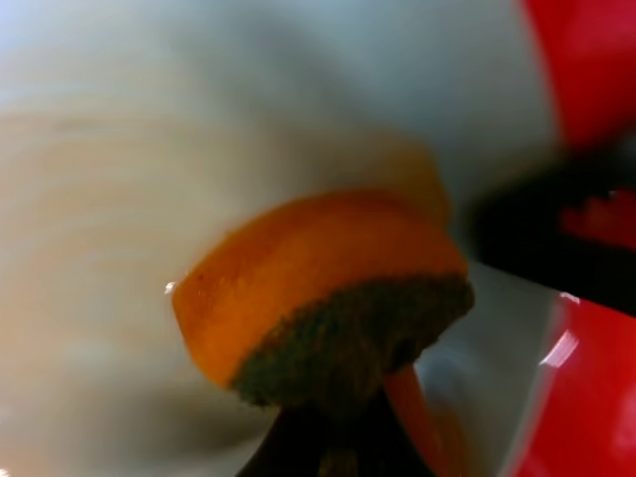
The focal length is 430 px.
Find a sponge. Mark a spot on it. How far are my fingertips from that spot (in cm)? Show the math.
Where the fingertips would meet: pixel (337, 391), depth ~ 9.5 cm
Sponge: pixel (316, 304), depth ~ 8.2 cm
Ahead = object depth - fingertip depth = 8.2 - 9.5 = -1.3 cm
Right of the fingertips ~ -0.4 cm
Down from the fingertips ~ -2.1 cm
Straight-line distance = sqrt(ahead**2 + right**2 + down**2) = sqrt((-1.3)**2 + (-0.4)**2 + (-2.1)**2) = 2.5 cm
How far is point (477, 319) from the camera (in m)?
0.11
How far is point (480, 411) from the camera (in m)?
0.12
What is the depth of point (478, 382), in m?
0.11
